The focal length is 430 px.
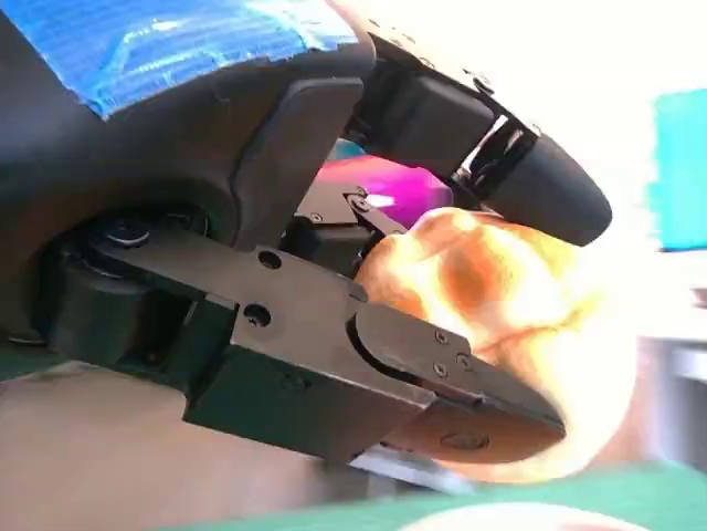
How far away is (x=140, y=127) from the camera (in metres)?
0.06

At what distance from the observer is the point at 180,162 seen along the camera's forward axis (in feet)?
0.21

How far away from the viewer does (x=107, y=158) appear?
2.25 inches

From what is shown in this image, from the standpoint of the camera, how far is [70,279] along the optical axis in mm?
60

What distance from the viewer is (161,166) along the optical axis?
6.2 centimetres
